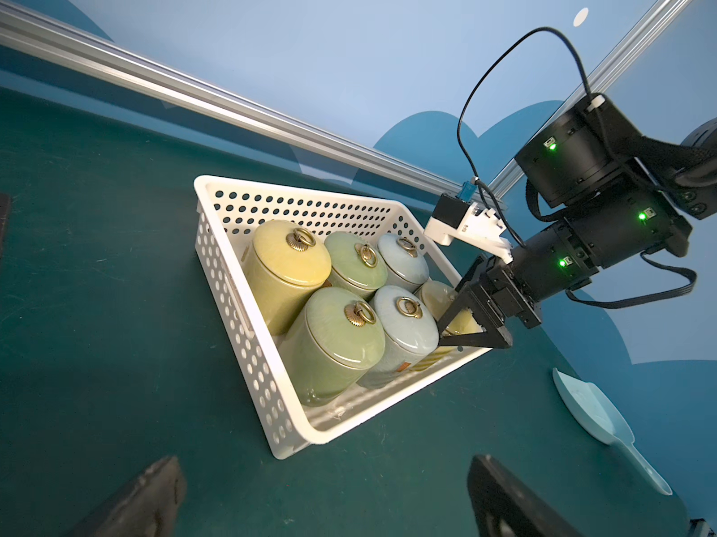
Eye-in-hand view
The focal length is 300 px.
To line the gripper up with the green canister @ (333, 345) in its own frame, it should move 5 mm right and 53 mm down.
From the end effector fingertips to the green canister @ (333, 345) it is 138 mm.
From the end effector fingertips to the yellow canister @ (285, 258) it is 184 mm.
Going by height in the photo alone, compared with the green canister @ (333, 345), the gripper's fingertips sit lower.
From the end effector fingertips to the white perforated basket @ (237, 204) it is 282 mm.
